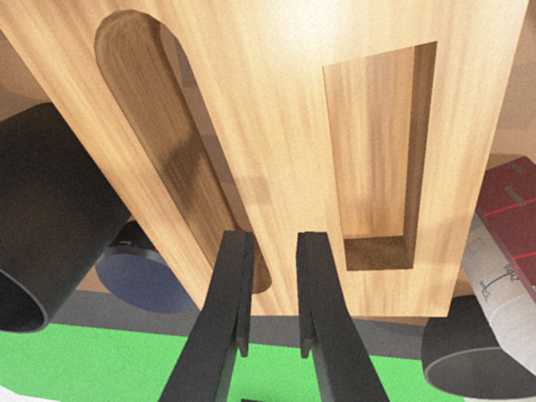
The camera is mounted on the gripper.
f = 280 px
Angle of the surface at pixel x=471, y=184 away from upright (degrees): 90 degrees
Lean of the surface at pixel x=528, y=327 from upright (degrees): 30 degrees
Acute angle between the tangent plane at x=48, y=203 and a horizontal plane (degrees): 90 degrees
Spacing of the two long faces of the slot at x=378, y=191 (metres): 0.032m
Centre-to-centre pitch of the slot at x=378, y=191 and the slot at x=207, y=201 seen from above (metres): 0.074m
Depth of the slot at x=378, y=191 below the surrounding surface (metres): 0.023m
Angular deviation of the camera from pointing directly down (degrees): 40 degrees
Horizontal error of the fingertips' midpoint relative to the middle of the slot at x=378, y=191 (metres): 0.038m
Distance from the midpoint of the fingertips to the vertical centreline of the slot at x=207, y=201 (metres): 0.036m
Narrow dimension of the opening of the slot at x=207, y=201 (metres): 0.033m
